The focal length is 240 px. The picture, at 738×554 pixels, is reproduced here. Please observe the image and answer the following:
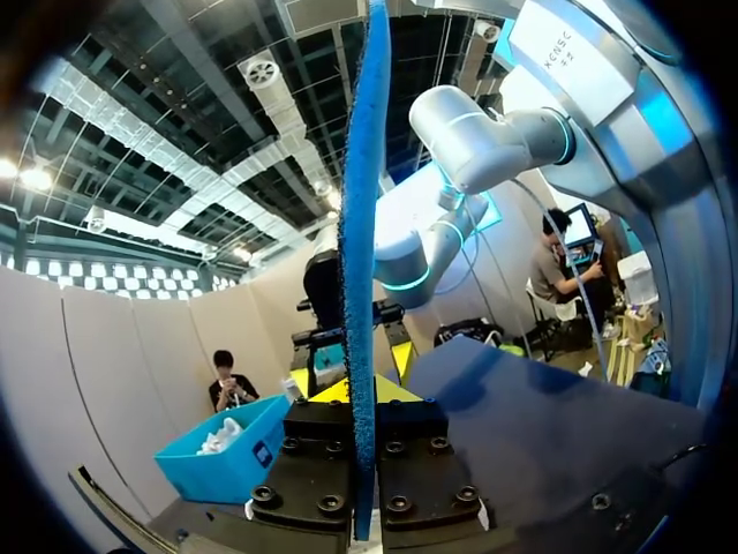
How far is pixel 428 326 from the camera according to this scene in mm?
2199

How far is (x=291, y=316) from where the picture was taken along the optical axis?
253.3 centimetres

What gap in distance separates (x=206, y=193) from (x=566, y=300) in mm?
5725

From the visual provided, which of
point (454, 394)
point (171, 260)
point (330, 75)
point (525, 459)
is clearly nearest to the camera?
point (525, 459)

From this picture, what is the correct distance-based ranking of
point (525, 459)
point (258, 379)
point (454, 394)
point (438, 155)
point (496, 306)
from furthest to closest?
point (258, 379), point (496, 306), point (454, 394), point (438, 155), point (525, 459)

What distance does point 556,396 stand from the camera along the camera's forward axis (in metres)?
0.288

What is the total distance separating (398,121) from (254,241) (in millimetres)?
5212

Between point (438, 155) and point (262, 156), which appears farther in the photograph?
point (262, 156)

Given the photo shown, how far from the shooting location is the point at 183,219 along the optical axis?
13.667ft

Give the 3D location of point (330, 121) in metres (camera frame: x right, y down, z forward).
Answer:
(-0.777, -3.445, 4.359)

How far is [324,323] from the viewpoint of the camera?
29.7cm

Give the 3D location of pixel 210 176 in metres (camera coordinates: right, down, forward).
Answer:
(-2.974, -2.036, 3.623)

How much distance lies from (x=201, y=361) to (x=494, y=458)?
8.373 feet

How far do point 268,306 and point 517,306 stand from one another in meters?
2.579

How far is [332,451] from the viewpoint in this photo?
0.208ft

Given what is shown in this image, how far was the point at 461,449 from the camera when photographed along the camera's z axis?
310 millimetres

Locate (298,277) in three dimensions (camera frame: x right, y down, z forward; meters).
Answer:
(-0.729, -0.057, 2.524)

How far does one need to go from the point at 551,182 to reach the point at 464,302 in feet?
5.918

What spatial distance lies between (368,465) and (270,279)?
109.02 inches

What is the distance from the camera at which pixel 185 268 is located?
5539 mm

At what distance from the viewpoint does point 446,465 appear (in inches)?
2.11

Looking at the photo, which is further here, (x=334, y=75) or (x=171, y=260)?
(x=171, y=260)

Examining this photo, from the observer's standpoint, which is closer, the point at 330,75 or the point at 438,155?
the point at 438,155
